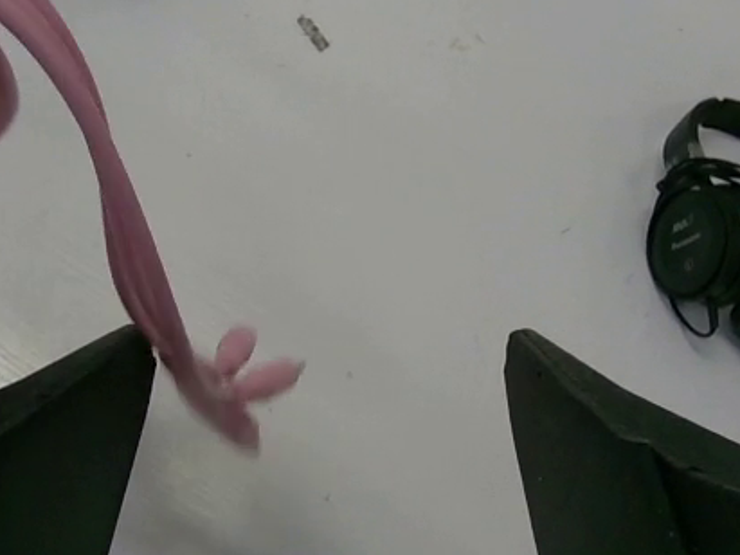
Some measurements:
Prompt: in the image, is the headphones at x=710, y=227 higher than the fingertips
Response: yes

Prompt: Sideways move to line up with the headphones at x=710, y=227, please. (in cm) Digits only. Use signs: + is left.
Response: -19.5

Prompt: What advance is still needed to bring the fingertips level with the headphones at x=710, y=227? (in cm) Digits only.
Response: 17.1

